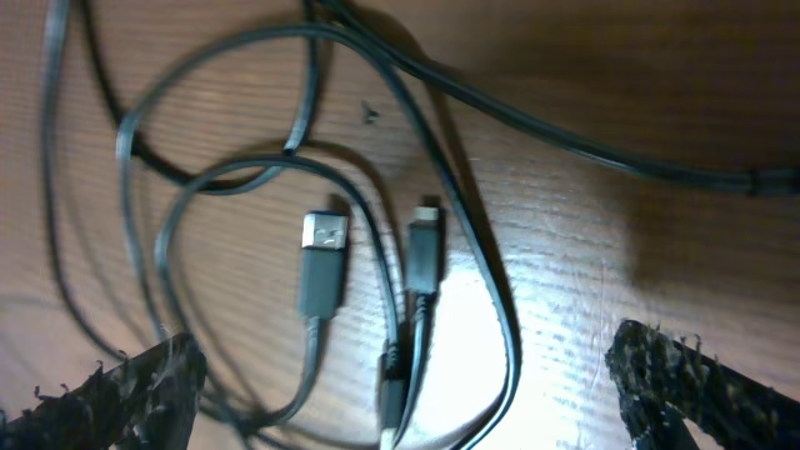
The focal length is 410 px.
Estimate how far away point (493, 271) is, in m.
0.126
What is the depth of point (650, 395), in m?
0.081
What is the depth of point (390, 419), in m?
0.144
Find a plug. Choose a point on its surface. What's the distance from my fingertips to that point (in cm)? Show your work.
Where the fingertips would meet: pixel (395, 371), depth ≈ 9.5 cm
Plug: pixel (323, 255), depth ≈ 14.2 cm
Ahead = object depth - fingertip depth = 14.2 - 9.5 = 4.7 cm
Right of the fingertips ≈ -2.5 cm
Down from the fingertips ≈ -2.3 cm
Total distance = √(ahead² + right² + down²) = √(4.7² + (-2.5)² + (-2.3)²) = 5.8 cm
